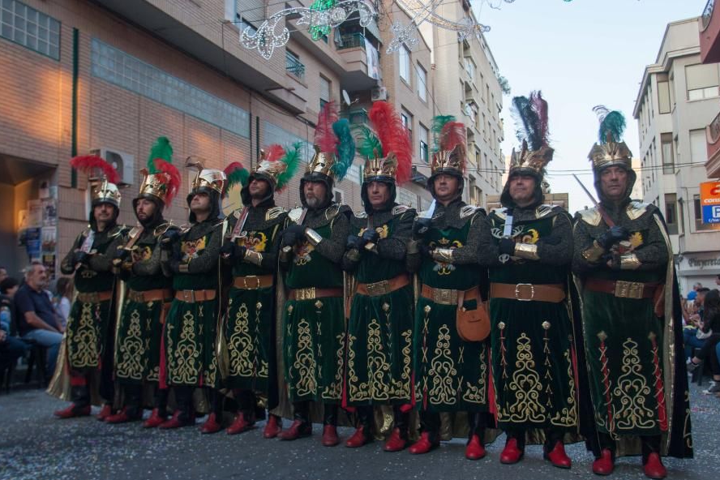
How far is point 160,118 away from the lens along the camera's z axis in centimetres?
1337

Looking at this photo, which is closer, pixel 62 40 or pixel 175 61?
pixel 62 40

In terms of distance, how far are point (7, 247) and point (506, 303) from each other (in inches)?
396

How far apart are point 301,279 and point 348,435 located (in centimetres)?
146

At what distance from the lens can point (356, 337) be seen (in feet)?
16.5

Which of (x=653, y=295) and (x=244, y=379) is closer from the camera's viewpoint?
(x=653, y=295)

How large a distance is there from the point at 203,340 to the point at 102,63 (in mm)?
8381

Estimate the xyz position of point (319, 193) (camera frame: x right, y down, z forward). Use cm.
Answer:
(-35, -40, 544)

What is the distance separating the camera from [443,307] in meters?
4.72

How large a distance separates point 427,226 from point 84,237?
382cm

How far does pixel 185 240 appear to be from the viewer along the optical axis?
5.94 meters

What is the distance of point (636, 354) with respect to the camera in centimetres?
422

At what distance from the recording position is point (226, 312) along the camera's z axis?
572 centimetres

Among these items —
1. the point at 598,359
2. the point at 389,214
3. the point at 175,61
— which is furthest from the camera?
the point at 175,61

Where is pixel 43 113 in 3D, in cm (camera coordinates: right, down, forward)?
(-532, -213, 1081)

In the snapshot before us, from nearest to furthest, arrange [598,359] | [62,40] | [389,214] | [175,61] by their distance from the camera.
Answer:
[598,359] < [389,214] < [62,40] < [175,61]

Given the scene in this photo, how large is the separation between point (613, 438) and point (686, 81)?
31.0 meters

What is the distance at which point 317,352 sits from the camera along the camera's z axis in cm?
522

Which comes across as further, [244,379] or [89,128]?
[89,128]

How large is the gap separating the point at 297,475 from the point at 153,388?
268cm

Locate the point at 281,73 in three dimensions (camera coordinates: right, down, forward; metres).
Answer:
(-2.08, -4.43, 16.94)

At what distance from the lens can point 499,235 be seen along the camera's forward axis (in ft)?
15.5

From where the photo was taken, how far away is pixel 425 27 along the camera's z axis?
34612 mm
